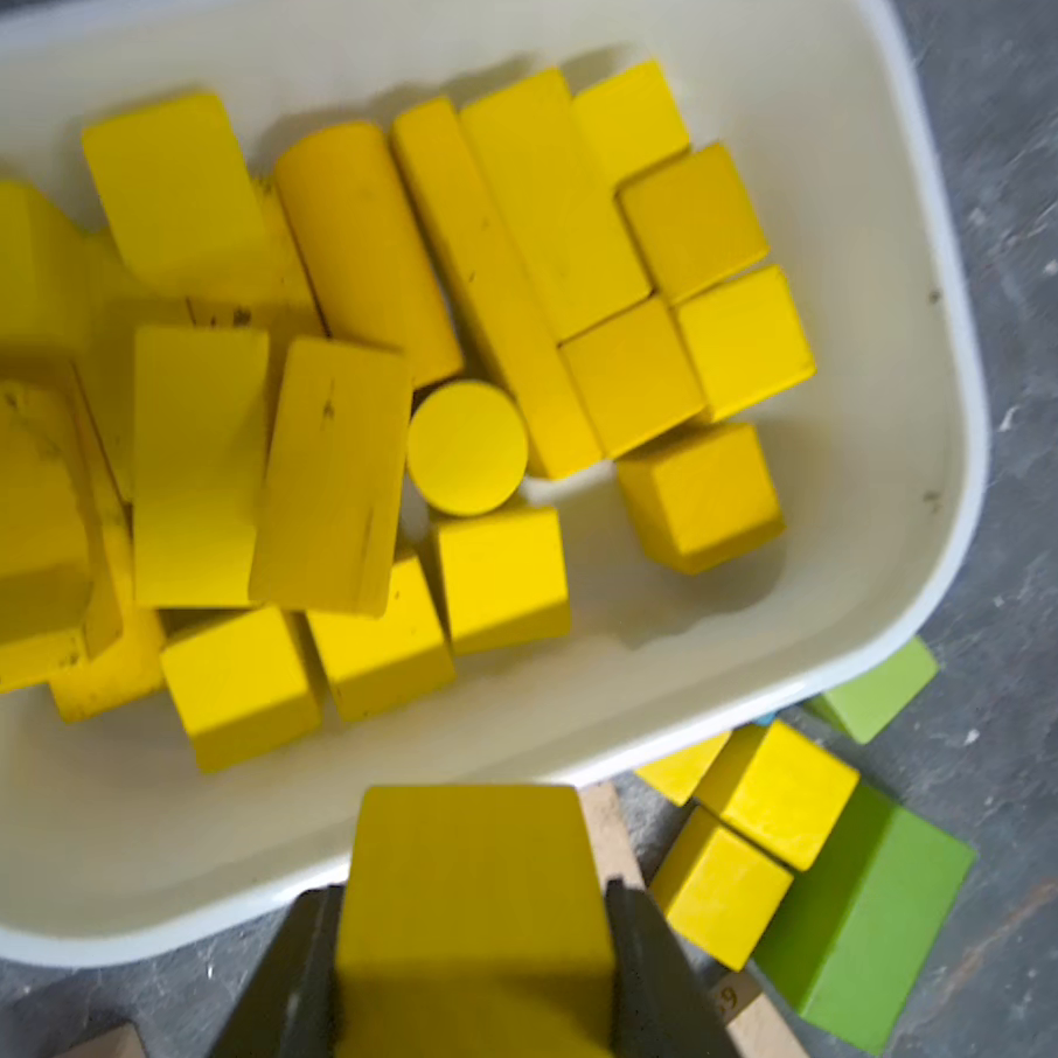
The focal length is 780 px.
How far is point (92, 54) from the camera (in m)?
0.148
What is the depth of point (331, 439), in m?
0.175
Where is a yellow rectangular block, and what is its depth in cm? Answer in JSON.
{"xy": [540, 162], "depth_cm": 19.1}
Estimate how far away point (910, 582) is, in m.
0.175
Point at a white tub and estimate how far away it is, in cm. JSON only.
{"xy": [56, 844], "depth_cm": 16.7}
